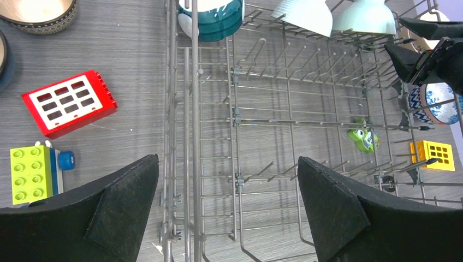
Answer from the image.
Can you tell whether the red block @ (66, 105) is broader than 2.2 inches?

Yes

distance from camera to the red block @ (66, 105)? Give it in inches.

About 12.8 inches

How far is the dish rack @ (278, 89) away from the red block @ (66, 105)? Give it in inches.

About 14.2 inches

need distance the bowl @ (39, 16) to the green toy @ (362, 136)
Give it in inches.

About 24.3 inches

